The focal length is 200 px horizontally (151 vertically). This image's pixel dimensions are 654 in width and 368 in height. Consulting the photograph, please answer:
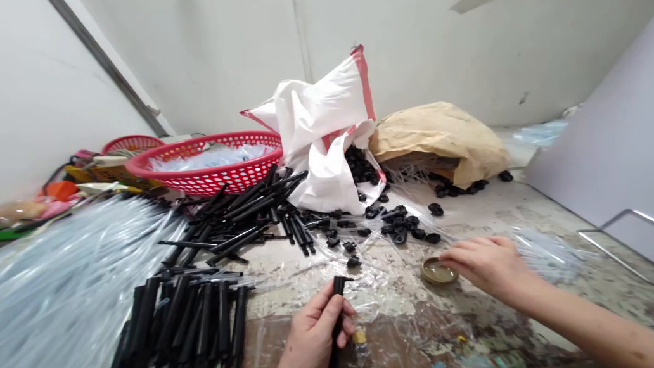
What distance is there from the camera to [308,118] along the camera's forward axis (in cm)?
61.1

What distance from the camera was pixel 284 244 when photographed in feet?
1.555

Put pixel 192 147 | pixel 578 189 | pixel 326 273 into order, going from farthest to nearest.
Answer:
1. pixel 192 147
2. pixel 578 189
3. pixel 326 273

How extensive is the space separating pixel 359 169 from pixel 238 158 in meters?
0.513

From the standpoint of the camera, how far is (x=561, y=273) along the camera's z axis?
34.1cm

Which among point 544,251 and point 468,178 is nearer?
point 544,251

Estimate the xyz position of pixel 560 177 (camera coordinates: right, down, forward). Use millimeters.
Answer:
(776, -30, 613)

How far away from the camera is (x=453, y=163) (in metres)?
0.772

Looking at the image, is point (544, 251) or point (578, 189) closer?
point (544, 251)

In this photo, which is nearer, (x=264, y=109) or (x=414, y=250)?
(x=414, y=250)

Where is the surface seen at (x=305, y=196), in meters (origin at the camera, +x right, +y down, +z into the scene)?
(-0.057, 0.048, 0.553)

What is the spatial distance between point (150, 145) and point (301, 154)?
109.9 centimetres

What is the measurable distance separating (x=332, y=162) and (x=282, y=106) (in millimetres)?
353

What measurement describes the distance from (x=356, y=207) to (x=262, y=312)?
32.6 centimetres

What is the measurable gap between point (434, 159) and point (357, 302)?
71.8 centimetres

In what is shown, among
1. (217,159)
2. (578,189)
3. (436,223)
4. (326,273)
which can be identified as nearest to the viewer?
(326,273)

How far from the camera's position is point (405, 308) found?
0.292 metres

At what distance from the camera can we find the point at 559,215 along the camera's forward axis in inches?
21.17

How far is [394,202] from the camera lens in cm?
61.8

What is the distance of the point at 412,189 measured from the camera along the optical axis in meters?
0.692

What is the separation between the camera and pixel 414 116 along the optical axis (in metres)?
0.888

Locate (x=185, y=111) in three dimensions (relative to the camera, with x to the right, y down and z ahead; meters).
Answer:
(-1.004, -0.681, 1.607)

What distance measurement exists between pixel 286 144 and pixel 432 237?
1.795ft
